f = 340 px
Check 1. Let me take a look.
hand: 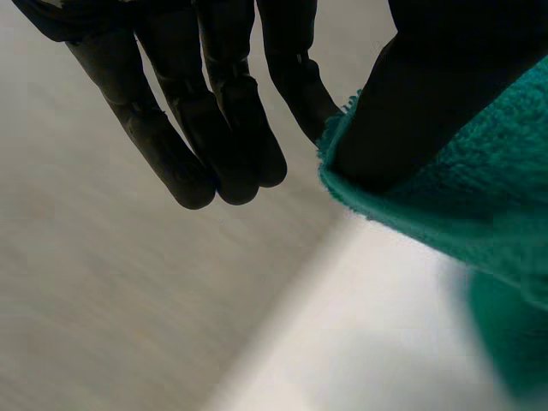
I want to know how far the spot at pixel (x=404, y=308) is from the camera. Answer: 38.6 cm
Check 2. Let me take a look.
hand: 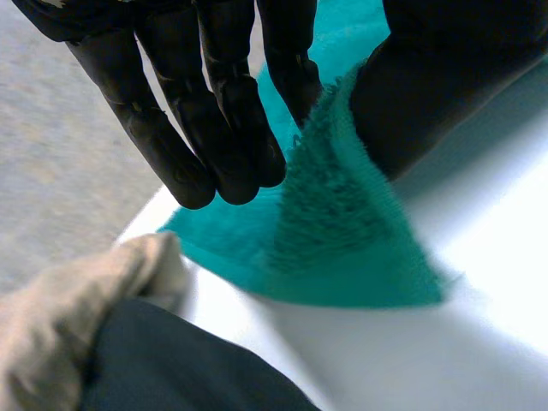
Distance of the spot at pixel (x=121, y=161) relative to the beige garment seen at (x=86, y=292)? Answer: 41.4 cm
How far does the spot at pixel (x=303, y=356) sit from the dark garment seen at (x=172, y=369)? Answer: 7.1 cm
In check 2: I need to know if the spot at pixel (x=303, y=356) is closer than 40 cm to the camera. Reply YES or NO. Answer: YES
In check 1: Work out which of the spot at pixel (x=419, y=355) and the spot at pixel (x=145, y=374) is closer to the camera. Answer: The spot at pixel (x=419, y=355)
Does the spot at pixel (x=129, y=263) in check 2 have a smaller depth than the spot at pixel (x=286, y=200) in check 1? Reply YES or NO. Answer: YES
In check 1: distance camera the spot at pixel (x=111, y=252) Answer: 48.5 cm
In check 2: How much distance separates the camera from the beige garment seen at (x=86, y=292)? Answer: 17.3 cm
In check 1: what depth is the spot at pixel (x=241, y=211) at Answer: 55.1 cm
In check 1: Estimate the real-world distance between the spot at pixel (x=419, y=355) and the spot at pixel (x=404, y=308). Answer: 7.0 cm
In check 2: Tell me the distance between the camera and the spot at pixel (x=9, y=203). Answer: 47.8 cm
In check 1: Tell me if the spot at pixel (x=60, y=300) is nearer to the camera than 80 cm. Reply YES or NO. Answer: YES
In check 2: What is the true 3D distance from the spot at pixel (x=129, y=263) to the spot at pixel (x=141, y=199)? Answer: 38.2 cm
